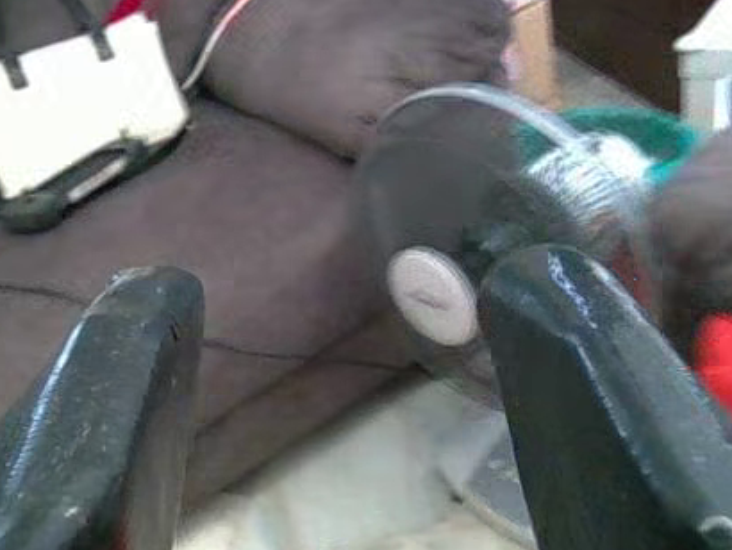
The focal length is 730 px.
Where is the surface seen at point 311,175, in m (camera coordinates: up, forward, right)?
(0.119, 0.871, -0.067)

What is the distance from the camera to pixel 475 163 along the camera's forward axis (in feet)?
2.100

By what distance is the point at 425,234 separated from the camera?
0.679 metres

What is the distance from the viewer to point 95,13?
3.482 ft

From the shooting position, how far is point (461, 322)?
26.94 inches

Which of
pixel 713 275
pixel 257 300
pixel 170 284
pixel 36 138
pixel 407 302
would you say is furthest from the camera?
pixel 36 138

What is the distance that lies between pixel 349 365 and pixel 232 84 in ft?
1.465

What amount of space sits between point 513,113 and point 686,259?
199 millimetres

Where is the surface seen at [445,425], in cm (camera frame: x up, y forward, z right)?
(-21.3, 105.3, 11.0)

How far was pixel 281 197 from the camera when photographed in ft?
2.801

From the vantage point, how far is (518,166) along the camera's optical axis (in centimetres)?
62.1

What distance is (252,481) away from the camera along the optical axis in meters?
1.045

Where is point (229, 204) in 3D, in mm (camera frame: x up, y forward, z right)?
(83, 847, -162)

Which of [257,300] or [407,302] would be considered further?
[257,300]

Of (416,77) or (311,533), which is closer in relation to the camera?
(416,77)

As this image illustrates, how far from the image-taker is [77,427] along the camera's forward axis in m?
0.060

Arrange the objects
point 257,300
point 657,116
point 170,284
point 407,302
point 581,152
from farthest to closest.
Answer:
point 657,116
point 257,300
point 407,302
point 581,152
point 170,284

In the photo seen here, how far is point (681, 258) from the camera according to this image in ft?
1.593

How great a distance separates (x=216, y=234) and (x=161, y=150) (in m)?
0.201

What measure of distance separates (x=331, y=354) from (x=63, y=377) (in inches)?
34.94

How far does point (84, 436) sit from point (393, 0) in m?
0.902

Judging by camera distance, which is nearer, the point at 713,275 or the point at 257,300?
the point at 713,275

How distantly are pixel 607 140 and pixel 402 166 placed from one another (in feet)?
0.784
